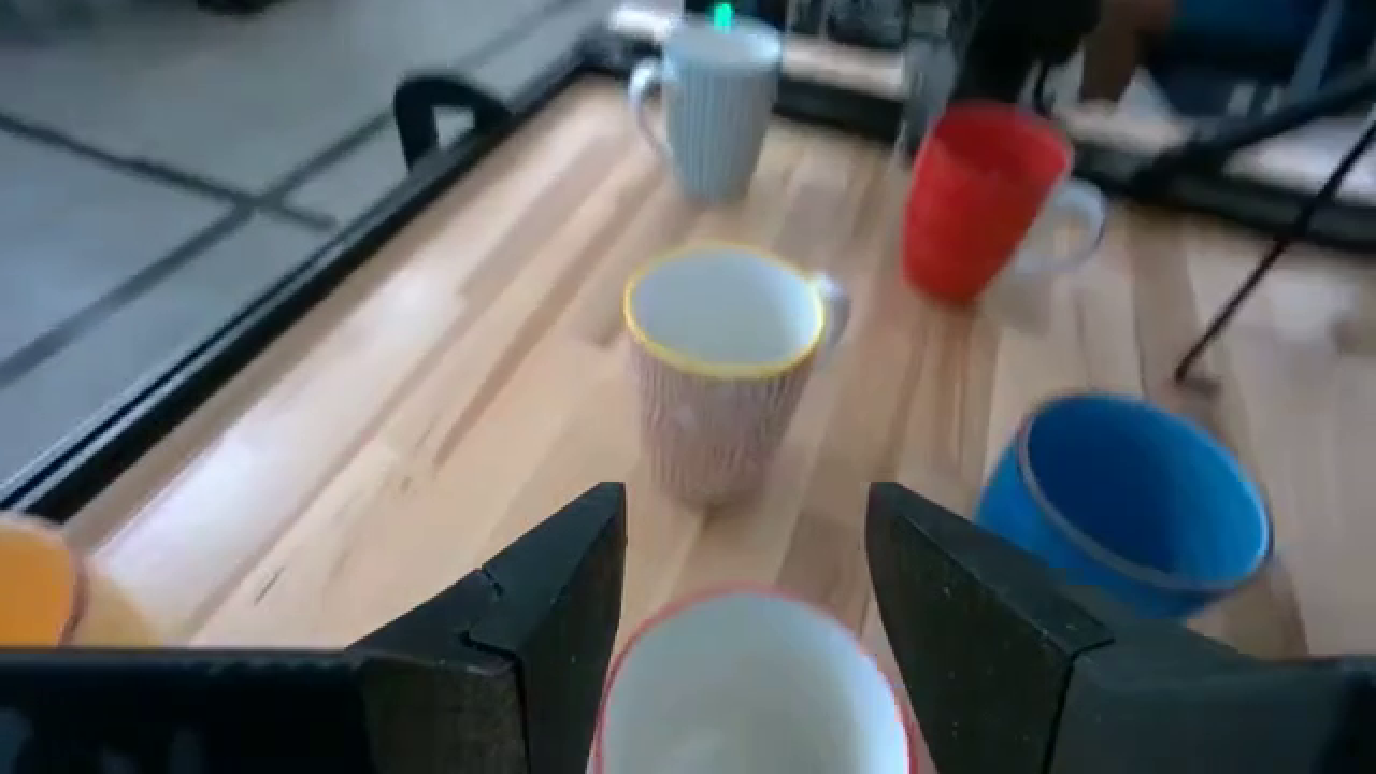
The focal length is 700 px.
Sorting items by how far they are from the camera, closest first, does the red-rimmed mug at pixel (753, 691) come after the patterned mug at pixel (738, 319)? Answer: no
Trimming the picture from its right side, which would disappear sooner: the red-rimmed mug at pixel (753, 691) or the white handle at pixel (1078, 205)? Answer: the white handle
Which way in the image should the blue mug at pixel (1121, 495) be dragged so it ends up nearer the patterned mug at pixel (738, 319), left or right? Answer: left
If motion from the patterned mug at pixel (738, 319)'s position to the red mug at pixel (996, 194)'s position continued one more equal step, would it end up to the left or right of the red mug at pixel (996, 194)? Answer: right
Would turning the camera left swing it toward or away from the blue mug at pixel (1121, 495)? Answer: away from
In this photo, which way should my eyes move to go from the white handle to the red-rimmed mug at pixel (753, 691), left or right? Answer: left
